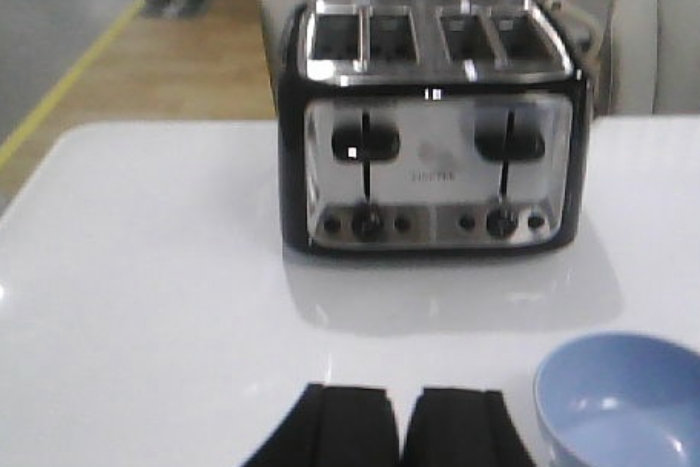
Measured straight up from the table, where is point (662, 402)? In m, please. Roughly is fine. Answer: It's 0.02 meters up.
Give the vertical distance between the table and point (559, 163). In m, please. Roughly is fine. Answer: It's 0.10 meters up.
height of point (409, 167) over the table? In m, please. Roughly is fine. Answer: Its height is 0.10 meters.
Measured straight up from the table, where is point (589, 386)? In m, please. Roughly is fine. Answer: Its height is 0.02 meters.
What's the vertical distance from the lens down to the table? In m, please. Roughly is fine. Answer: It's 0.39 meters up.
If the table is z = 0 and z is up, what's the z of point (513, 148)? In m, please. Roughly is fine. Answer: It's 0.12 meters up.
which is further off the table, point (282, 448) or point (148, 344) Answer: Point (282, 448) is higher.
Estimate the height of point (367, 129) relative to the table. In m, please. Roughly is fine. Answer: Its height is 0.13 meters.
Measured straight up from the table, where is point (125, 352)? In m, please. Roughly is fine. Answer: It's 0.00 meters up.
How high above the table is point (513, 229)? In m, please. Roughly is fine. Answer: Its height is 0.04 meters.
